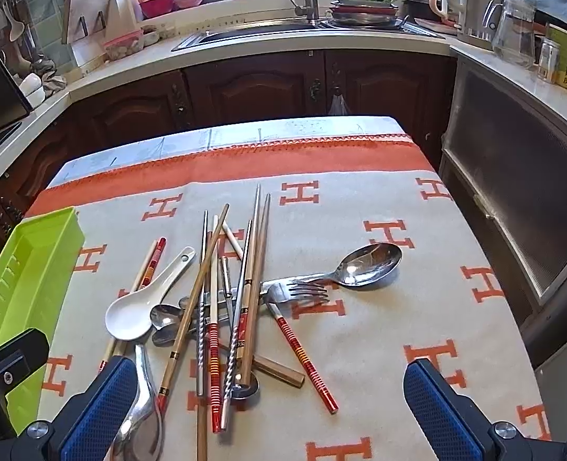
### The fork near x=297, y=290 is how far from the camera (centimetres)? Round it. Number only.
28

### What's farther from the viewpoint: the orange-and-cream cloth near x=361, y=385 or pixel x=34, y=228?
pixel x=34, y=228

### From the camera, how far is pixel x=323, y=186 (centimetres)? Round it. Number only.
40

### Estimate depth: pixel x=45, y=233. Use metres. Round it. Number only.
0.36

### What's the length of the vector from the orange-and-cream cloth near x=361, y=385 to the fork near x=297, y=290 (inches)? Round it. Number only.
4

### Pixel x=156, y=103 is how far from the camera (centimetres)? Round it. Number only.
79

